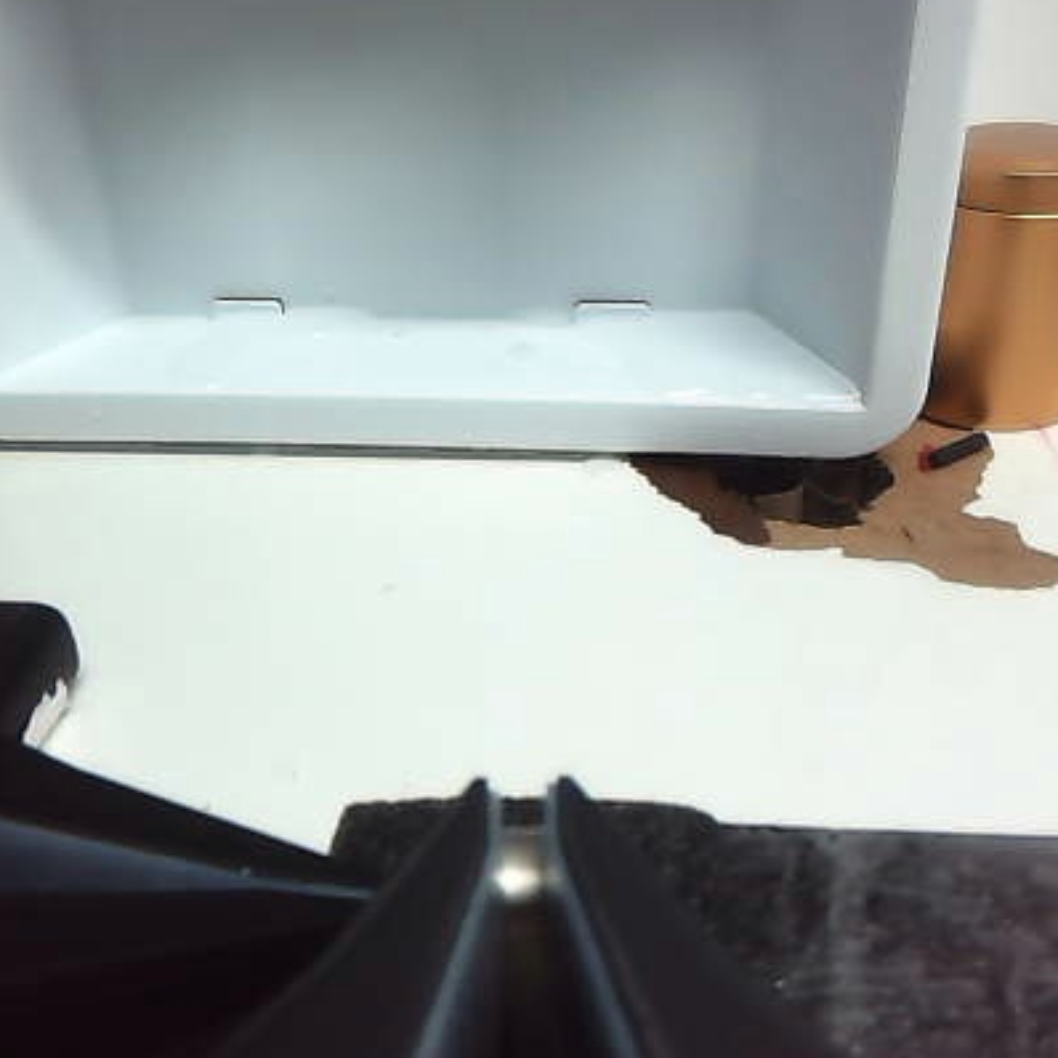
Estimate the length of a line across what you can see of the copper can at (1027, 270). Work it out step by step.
Real size: about 7.4 cm
Edges: (1002, 432), (1050, 125)
Size in pixels = sqrt((1050 - 1002)^2 + (432 - 125)^2) = 311 px
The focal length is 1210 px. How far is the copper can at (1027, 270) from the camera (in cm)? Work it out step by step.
Depth = focal length * real size / size in pixels = 1210 * 7.4 / 311 = 28.8 cm
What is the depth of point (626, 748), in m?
0.216
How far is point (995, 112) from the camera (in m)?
0.466
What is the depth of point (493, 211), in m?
0.306
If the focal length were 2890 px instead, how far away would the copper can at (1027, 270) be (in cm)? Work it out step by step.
Depth = focal length * real size / size in pixels = 2890 * 7.4 / 311 = 68.8 cm
